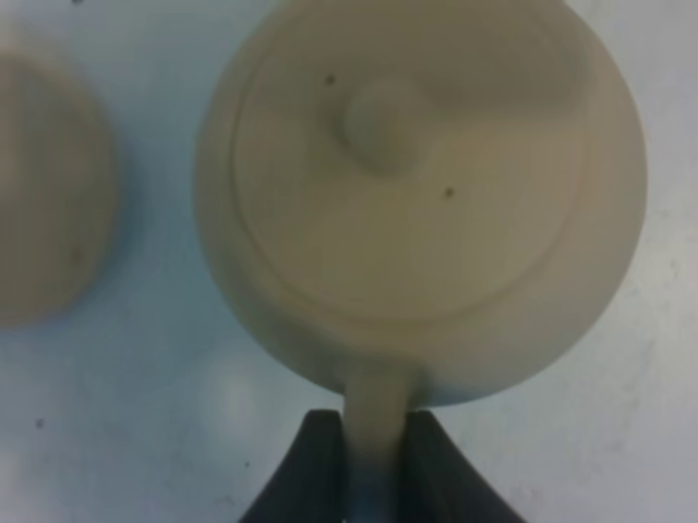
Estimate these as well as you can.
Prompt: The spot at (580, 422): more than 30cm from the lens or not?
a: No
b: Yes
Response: a

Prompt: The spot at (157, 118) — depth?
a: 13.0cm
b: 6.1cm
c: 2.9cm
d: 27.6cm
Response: d

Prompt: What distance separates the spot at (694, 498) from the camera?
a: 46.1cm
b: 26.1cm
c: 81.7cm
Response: b

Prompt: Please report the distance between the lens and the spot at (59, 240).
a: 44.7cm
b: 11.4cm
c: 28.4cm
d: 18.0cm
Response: c

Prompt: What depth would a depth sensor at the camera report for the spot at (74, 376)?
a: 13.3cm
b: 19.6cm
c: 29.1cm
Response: c

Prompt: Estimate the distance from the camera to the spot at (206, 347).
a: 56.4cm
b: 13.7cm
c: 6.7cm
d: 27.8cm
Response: d

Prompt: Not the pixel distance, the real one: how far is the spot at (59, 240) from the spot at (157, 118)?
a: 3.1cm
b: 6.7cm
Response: b

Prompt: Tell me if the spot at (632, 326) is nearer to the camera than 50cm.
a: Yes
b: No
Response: a

